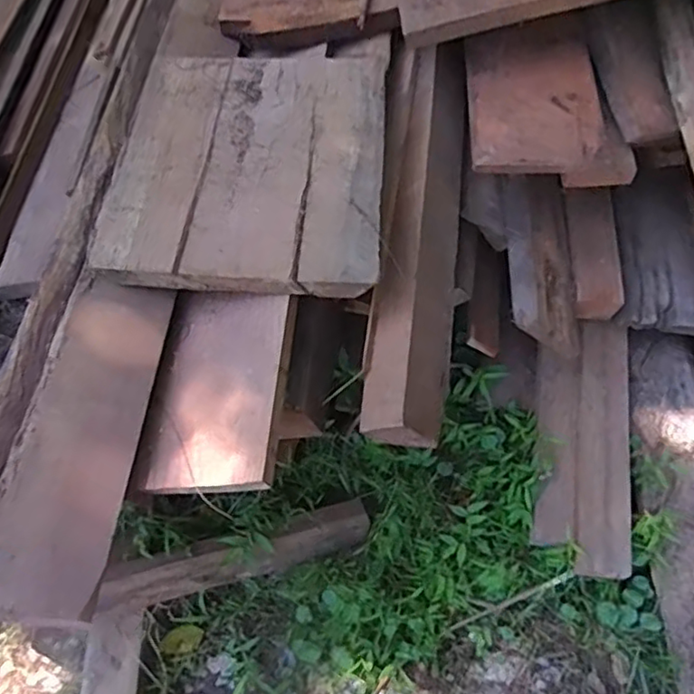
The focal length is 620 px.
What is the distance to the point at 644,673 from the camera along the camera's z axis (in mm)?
1167

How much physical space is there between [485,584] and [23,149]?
163.4cm

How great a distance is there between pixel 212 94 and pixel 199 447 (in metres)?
0.700

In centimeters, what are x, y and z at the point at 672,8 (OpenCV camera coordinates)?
(64.3, -66.5, 127.9)

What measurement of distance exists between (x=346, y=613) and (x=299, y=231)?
72.3 centimetres

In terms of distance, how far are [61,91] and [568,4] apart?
1404 mm

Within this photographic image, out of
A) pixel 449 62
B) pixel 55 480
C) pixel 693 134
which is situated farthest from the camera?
pixel 449 62

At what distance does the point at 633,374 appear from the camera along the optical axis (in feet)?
4.800

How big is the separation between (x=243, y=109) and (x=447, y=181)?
41.1 centimetres

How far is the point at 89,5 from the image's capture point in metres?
1.982

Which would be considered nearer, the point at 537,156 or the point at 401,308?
the point at 401,308

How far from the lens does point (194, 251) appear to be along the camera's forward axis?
101.9cm

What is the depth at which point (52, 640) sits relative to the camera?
3.998 ft

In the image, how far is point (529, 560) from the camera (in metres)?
1.291

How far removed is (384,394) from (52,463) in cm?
48.7

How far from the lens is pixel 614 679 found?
117.8 centimetres

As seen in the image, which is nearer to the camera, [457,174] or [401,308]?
[401,308]

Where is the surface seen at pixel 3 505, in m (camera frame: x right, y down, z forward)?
(-0.450, 0.208, 0.804)

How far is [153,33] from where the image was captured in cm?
148.0

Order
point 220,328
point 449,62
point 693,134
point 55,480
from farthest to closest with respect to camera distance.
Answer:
point 449,62
point 693,134
point 220,328
point 55,480

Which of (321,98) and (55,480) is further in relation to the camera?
(321,98)

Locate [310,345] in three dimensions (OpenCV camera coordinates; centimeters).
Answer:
(-6.3, -0.2, 108.1)

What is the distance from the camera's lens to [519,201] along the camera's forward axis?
1380mm
